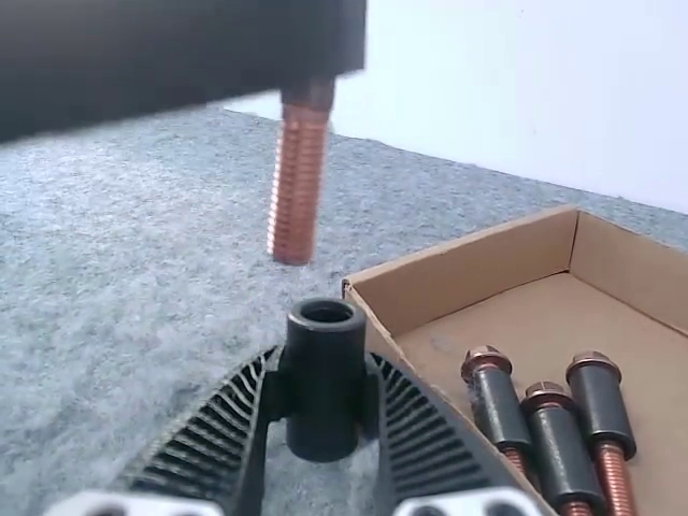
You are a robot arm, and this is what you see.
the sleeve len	4 centimeters
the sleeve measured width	2 centimeters
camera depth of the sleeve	12 centimeters
